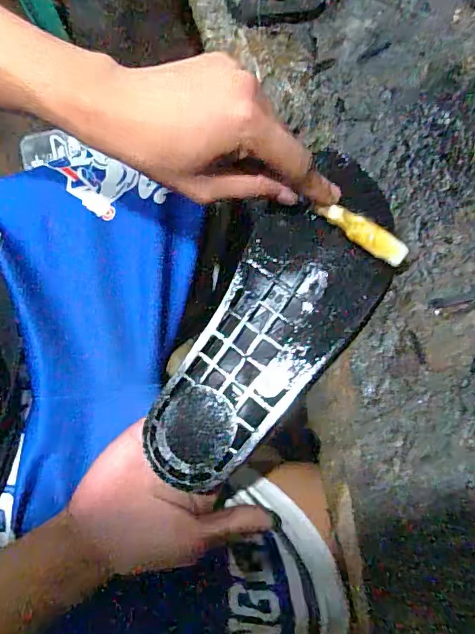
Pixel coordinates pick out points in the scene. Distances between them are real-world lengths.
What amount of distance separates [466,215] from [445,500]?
0.651 ft

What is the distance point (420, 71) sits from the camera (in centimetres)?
36.9

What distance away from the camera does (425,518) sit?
0.949ft

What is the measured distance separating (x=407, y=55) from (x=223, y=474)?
0.35m

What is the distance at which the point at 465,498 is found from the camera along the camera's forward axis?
284 millimetres

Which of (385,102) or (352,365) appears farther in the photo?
(385,102)

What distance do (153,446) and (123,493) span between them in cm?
4.2

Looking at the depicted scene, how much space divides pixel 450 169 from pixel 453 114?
0.153 ft

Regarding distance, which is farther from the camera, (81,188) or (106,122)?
(81,188)

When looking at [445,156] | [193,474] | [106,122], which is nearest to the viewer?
[106,122]

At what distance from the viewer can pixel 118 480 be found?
321 mm

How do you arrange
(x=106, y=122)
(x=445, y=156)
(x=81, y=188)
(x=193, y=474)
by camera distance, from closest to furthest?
1. (x=106, y=122)
2. (x=193, y=474)
3. (x=445, y=156)
4. (x=81, y=188)

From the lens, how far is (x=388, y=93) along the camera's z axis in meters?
0.36

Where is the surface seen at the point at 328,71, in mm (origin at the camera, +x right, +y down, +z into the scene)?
(72, -195, 366)

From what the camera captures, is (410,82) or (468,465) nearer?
(468,465)

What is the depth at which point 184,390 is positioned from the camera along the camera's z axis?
0.32 metres

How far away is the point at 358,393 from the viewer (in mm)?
310

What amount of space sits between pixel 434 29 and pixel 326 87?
107 millimetres

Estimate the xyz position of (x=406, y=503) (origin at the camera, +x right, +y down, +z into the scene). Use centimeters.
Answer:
(10.7, 11.8, 29.2)

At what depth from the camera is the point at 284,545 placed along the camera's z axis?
338 millimetres

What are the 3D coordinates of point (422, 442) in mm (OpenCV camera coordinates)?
(118, 80, 295)

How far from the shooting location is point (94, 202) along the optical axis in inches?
16.32

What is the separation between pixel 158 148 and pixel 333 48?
0.20 m
